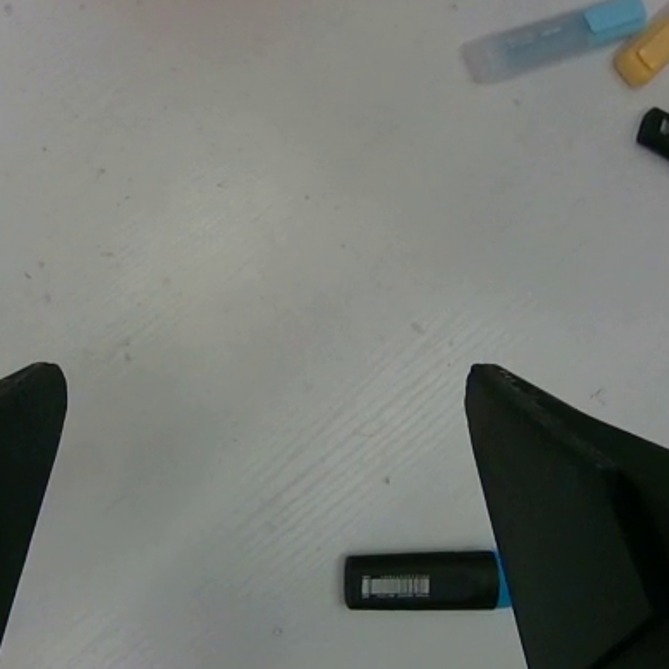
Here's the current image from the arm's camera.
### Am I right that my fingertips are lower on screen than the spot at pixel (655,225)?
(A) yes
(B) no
A

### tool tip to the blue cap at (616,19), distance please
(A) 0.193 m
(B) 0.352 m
B

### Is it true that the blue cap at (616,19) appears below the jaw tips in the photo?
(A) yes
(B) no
B

